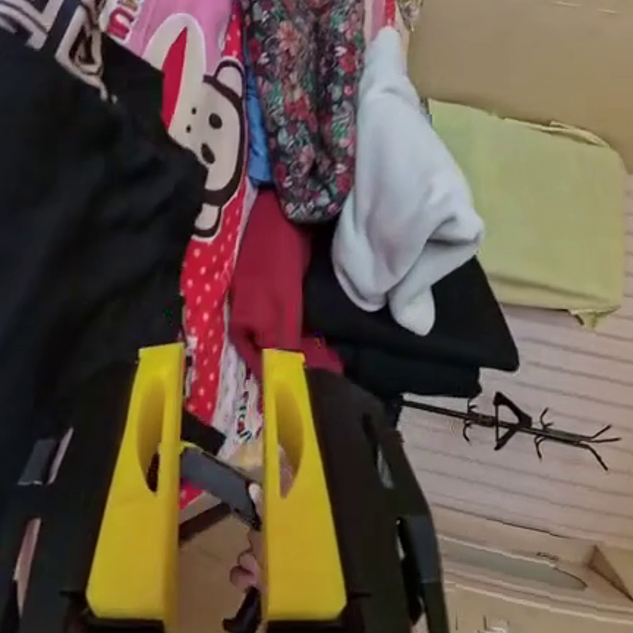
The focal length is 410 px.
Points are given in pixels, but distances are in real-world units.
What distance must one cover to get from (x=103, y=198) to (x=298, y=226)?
28.3 centimetres

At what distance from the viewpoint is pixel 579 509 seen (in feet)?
7.194

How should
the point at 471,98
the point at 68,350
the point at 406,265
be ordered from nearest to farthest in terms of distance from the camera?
the point at 68,350
the point at 406,265
the point at 471,98

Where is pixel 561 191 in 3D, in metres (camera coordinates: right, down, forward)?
(1.267, -0.646, 1.921)

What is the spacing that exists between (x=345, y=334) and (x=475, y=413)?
189.4cm

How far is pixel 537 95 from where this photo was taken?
1765 millimetres

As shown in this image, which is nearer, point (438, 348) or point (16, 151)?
point (16, 151)

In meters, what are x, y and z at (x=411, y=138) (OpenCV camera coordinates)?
(0.103, -0.185, 0.416)

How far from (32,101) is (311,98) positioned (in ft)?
1.079

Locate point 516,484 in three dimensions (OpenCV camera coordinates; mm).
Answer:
(1258, 963, 2279)

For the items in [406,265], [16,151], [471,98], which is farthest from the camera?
[471,98]

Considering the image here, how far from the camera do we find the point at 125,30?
0.260m

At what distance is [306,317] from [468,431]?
83.45 inches

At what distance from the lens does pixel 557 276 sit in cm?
192.0

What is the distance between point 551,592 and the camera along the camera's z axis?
160.0cm

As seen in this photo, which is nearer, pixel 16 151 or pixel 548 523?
pixel 16 151

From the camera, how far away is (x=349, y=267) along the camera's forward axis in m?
0.475

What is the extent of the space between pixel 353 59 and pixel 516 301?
6.361ft

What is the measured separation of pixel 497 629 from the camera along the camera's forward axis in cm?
125.4

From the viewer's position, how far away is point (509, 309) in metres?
2.262

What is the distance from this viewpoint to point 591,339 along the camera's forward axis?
7.134ft

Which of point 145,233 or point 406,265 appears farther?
point 406,265

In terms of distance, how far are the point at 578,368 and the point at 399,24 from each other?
2.006 m
